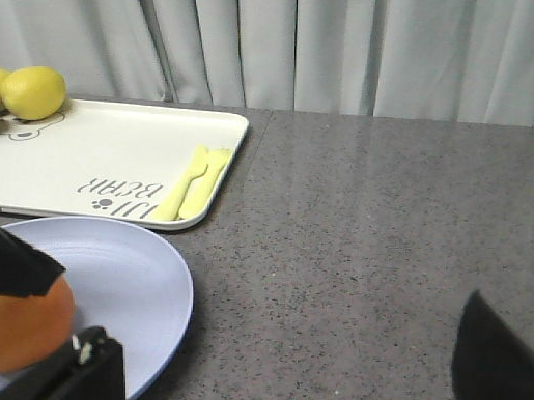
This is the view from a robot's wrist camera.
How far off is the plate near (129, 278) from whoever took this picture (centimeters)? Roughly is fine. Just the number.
41
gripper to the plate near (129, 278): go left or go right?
left
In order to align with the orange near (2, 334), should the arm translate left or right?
left
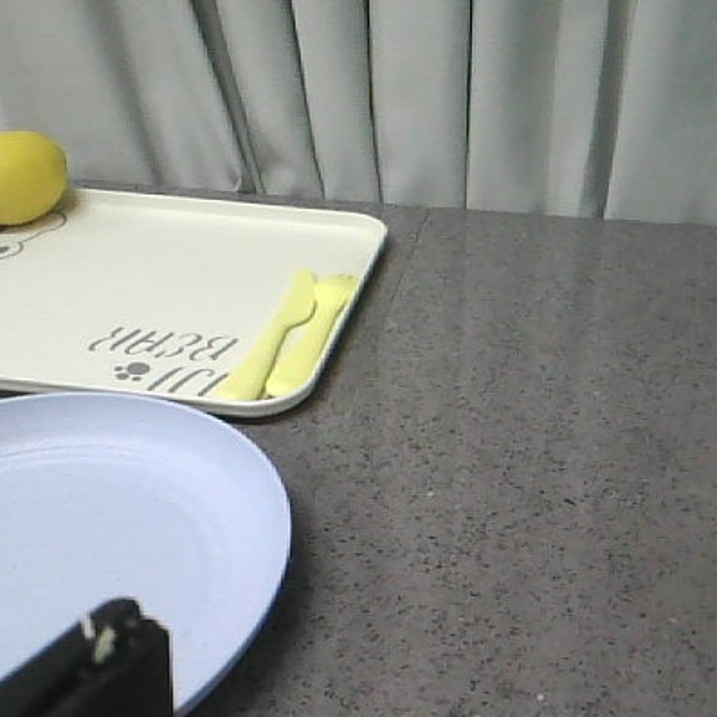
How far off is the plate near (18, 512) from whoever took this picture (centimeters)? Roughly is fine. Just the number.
41
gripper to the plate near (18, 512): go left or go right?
left
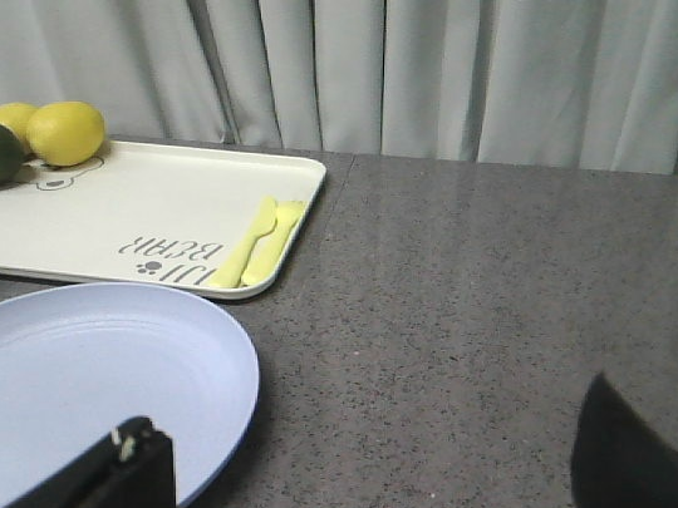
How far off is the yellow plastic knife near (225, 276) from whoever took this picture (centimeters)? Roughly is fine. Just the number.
49
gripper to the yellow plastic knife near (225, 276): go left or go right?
left
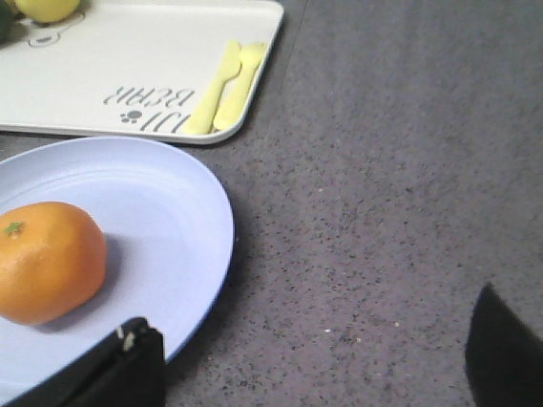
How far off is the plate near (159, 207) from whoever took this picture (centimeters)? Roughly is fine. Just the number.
35
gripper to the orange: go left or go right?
left
